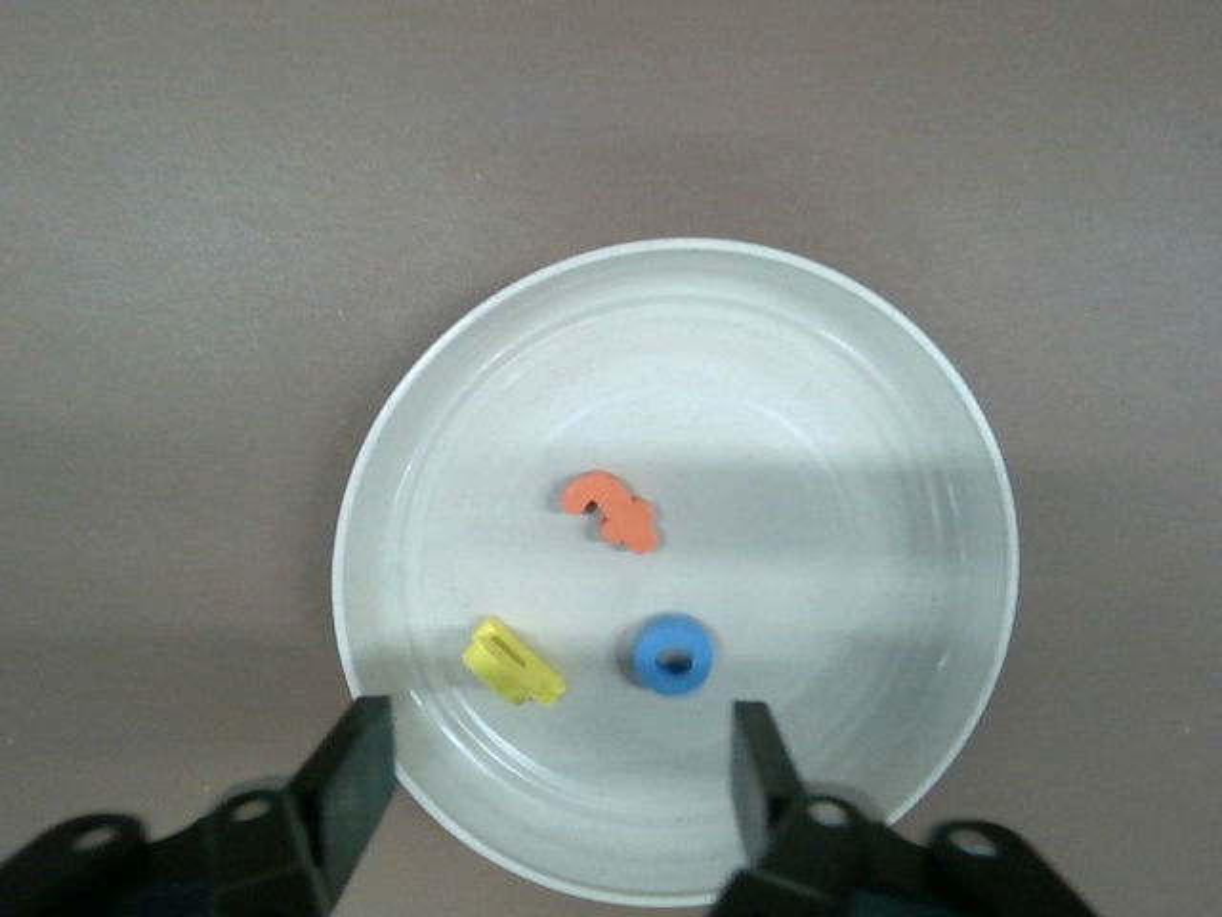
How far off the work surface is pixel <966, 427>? 0.021 m
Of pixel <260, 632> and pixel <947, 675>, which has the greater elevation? pixel <947, 675>
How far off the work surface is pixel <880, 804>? 0.024 m
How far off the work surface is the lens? 0.229 m
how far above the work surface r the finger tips 0.074 m
